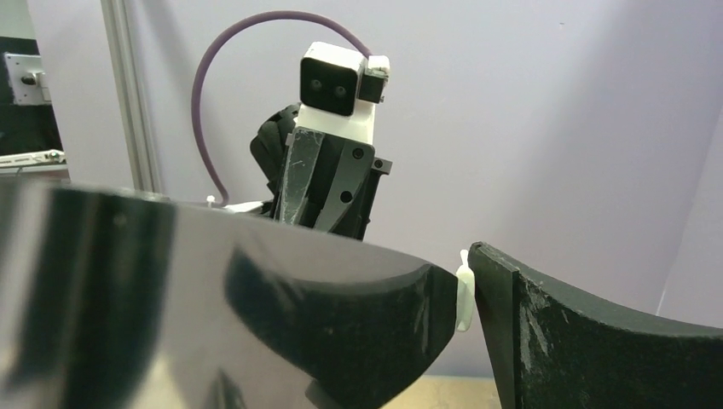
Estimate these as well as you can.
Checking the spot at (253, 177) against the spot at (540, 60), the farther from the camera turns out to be the spot at (253, 177).
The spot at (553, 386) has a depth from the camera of 3.2 inches.
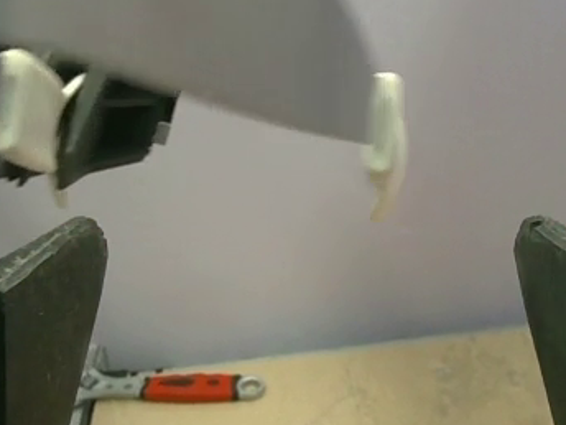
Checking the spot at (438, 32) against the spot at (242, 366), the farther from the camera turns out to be the spot at (242, 366).
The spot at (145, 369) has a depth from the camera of 35.9 inches.
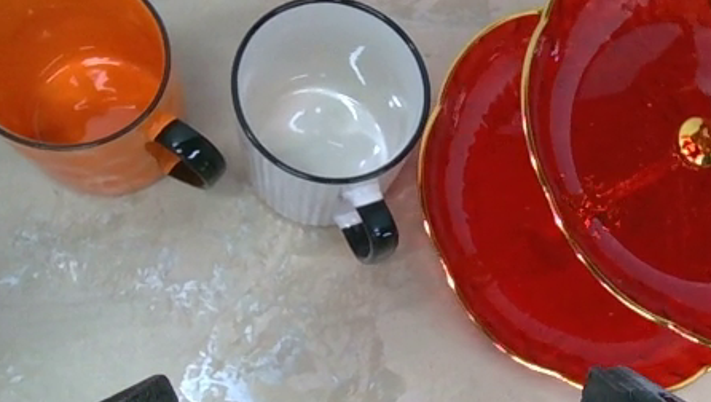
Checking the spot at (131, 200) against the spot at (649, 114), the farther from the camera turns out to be the spot at (131, 200).
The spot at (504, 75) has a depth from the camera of 16.1 inches.
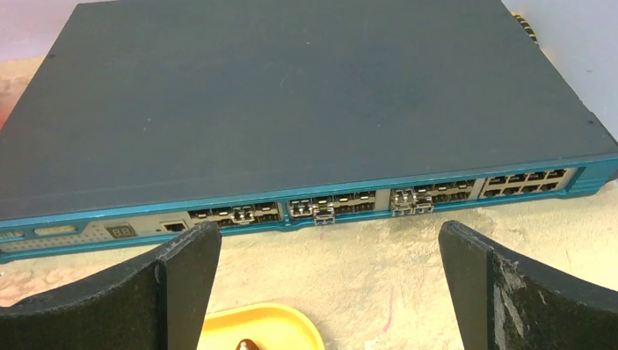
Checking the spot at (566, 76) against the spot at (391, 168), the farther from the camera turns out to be the spot at (566, 76).
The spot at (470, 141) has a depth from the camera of 10.2 inches.
